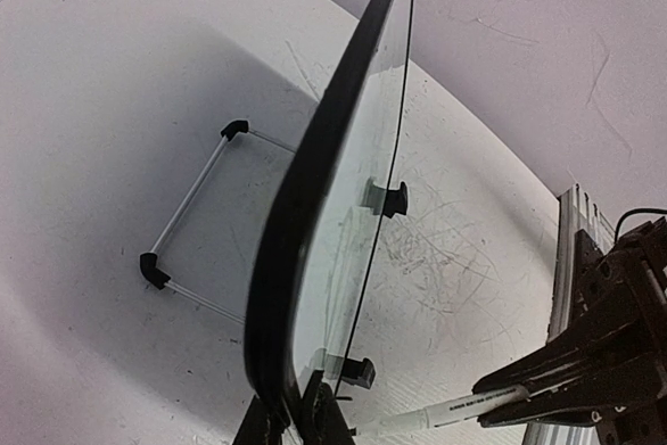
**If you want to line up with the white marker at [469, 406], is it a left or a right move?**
right

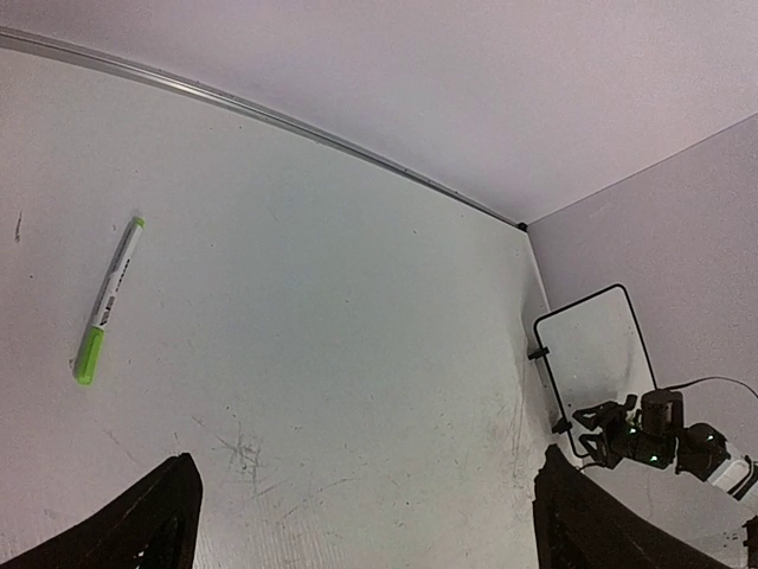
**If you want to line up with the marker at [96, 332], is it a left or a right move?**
left

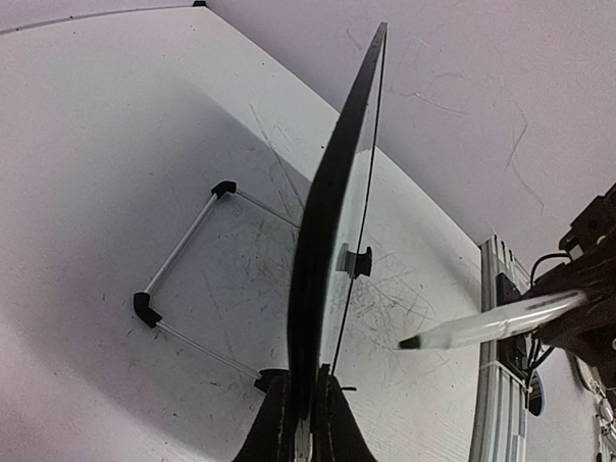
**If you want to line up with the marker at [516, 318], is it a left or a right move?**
right

